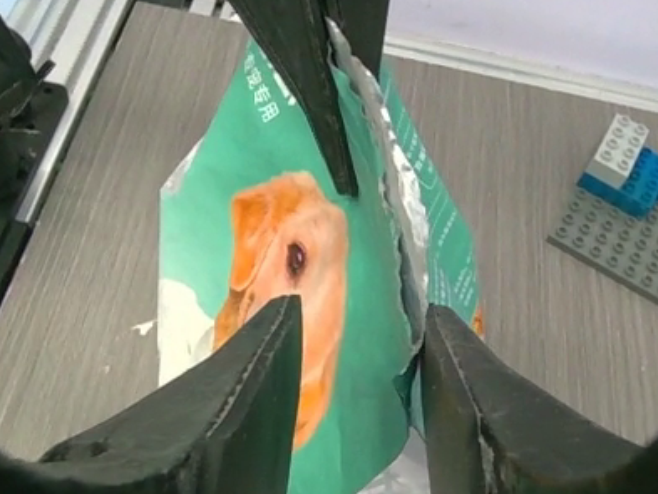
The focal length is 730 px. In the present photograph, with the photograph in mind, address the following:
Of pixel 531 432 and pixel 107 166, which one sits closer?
pixel 531 432

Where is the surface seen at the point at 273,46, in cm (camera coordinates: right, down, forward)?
(-1.3, -4.8, 17.5)

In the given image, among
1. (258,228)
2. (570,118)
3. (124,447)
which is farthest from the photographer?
(570,118)

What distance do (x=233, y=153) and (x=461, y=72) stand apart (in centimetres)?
47.0

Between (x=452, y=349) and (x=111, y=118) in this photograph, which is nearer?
(x=452, y=349)

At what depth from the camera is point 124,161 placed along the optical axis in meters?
0.590

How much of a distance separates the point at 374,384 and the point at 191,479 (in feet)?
0.425

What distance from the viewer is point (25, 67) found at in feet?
1.556

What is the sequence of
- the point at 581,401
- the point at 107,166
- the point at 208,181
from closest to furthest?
the point at 208,181
the point at 581,401
the point at 107,166

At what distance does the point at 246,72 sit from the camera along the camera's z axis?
0.868 feet

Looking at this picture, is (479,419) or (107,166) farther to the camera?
(107,166)

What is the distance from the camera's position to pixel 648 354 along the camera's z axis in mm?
558

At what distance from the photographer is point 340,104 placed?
0.191m

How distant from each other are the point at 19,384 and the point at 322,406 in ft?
1.153

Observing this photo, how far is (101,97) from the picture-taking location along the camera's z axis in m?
0.621

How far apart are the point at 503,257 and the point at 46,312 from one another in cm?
35.0

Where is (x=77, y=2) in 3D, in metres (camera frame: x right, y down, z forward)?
(-0.229, -0.224, 0.670)

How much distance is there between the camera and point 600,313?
0.572m

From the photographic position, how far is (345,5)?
0.557 feet

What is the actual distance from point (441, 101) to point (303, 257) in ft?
1.545

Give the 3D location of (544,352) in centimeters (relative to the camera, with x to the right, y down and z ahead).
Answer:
(16.6, 8.1, 54.8)

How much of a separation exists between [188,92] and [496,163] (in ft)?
0.912

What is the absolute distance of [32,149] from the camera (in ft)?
1.875
